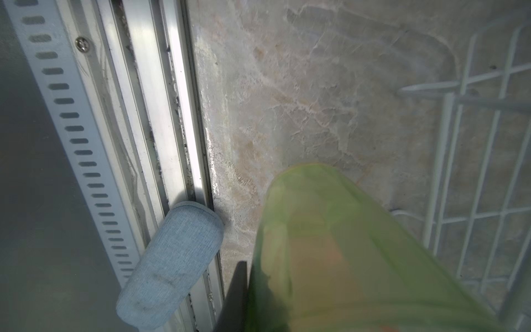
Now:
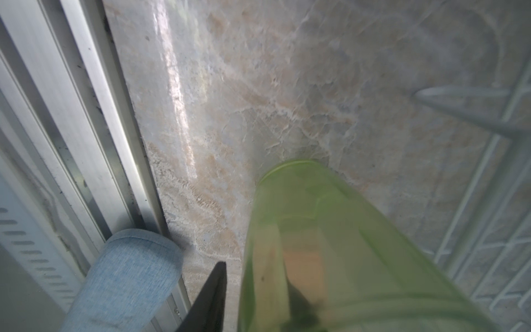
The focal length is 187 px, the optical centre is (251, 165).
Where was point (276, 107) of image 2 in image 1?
[297, 104]
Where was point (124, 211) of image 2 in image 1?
[182, 188]
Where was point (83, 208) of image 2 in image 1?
[154, 185]
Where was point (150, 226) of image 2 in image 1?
[200, 201]
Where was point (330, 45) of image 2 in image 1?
[333, 61]
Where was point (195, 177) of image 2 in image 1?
[238, 159]
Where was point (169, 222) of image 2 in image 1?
[215, 198]
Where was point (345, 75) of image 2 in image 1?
[344, 80]
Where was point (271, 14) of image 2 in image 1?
[293, 45]
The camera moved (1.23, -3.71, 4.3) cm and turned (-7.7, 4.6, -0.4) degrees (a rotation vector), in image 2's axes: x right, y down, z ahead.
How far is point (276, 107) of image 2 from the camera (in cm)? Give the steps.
Match in image 1: (297, 104)
Lens distortion: small
Corrected for the turn = (297, 104) rotated by (7.7, -4.6, 0.4) degrees = (284, 76)
Shift in y = 76 - 107 = -31 px
Pixels from centre = 76 - 165 = -89 px
Depth = (focal length * move down - pixels from centre * move ahead) / shift = (187 * (-3.71) - (-89) * 4.3) / (-31) = (-693.77 - (-382.7)) / (-31) = -311.07 / (-31) = 10.0 cm
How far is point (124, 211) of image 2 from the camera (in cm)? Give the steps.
Match in image 1: (182, 188)
Lens distortion: small
Corrected for the turn = (182, 188) rotated by (7.7, -4.6, 0.4) degrees = (165, 163)
Shift in y = 163 - 211 = -48 px
Pixels from centre = 163 - 165 = -2 px
Depth = (focal length * move down - pixels from centre * move ahead) / shift = (187 * (-3.71) - (-2) * 4.3) / (-48) = (-693.77 - (-8.6)) / (-48) = -685.17 / (-48) = 14.3 cm
